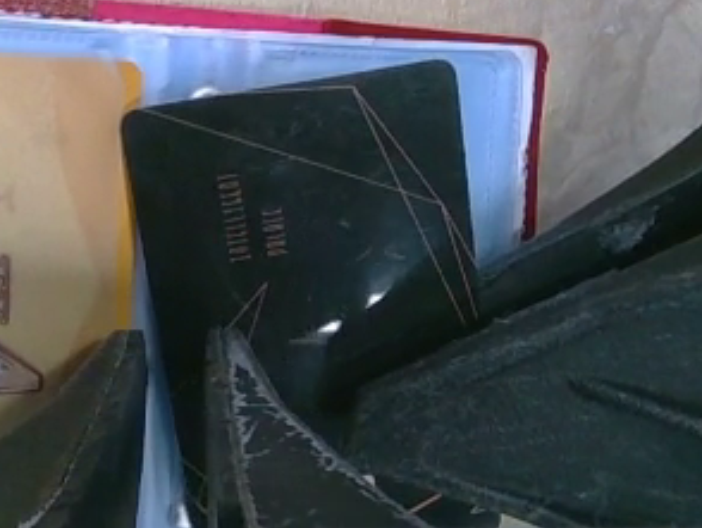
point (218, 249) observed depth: 15 cm
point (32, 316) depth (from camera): 13 cm
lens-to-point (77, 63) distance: 13 cm
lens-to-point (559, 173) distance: 22 cm
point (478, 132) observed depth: 18 cm
